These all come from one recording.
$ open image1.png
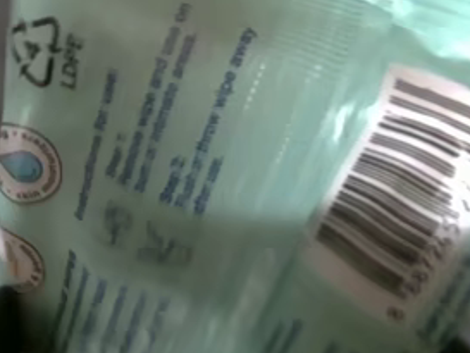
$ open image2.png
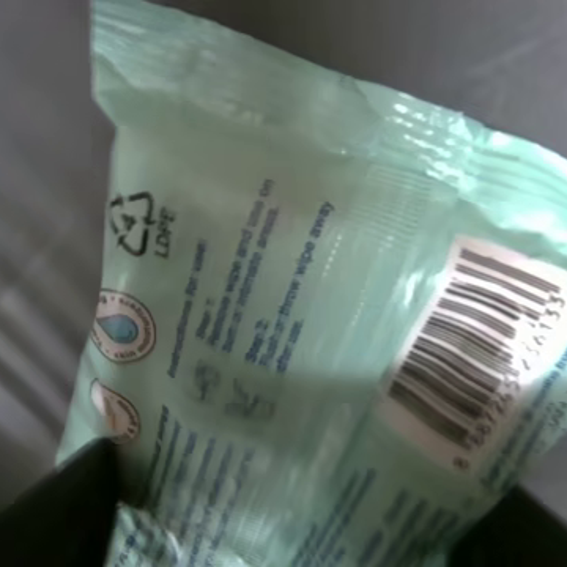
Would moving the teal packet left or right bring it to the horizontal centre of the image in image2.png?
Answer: left
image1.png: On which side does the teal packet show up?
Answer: right
